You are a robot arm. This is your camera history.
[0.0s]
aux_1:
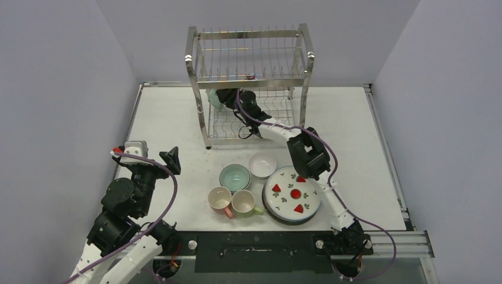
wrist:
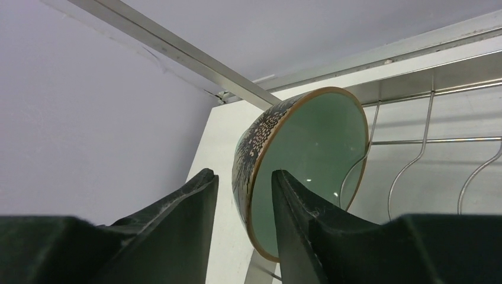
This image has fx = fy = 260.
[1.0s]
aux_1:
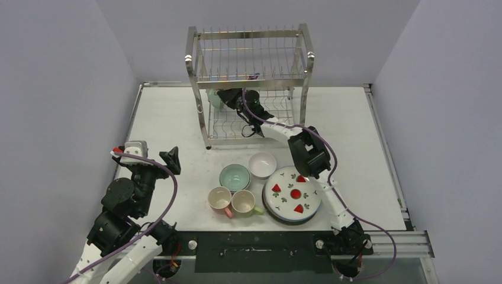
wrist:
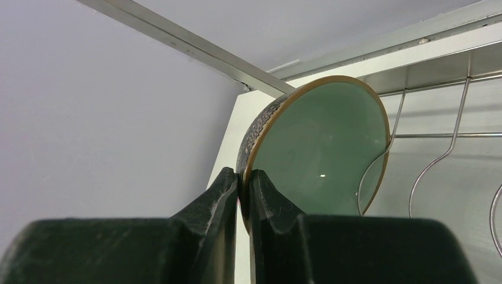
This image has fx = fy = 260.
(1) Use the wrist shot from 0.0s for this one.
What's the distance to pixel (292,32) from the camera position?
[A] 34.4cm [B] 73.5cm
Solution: A
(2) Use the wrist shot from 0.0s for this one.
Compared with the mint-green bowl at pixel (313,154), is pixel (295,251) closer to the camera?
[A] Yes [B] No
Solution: A
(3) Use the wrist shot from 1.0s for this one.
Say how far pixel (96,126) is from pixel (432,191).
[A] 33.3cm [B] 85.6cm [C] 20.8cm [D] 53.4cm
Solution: D
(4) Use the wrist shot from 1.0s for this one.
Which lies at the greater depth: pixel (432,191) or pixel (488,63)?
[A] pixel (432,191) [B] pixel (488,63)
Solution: A
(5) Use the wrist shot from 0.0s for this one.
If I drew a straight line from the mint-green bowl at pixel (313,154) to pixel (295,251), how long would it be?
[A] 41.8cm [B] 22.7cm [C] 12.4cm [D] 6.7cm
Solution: C
